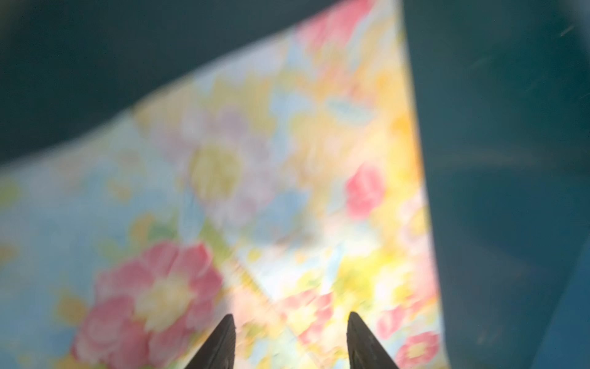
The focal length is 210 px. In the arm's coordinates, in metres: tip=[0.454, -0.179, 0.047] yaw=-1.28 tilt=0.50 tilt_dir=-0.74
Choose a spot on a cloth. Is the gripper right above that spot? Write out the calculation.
Cloth: at (242, 199)
Spot straight below the gripper: (271, 273)
Offset right in the image ≈ -0.014 m
Offset up in the image ≈ 0.043 m
Image right, in the arm's axes = (cos(yaw), sin(yaw)) = (cos(-1.28), sin(-1.28)) = (0.287, -0.958)
Image up, in the arm's axes = (-sin(yaw), cos(yaw)) = (0.958, 0.287)
Move = offset right × image right + offset up × image up = -0.014 × (0.287, -0.958) + 0.043 × (0.958, 0.287) = (0.037, 0.026) m
Goal = tip + move = (0.454, -0.179) + (0.037, 0.026) = (0.491, -0.153) m
Length of the move = √(0.037² + 0.026²) = 0.045 m
Lined up (within 0.02 m)? 0.045 ≥ 0.02, so no
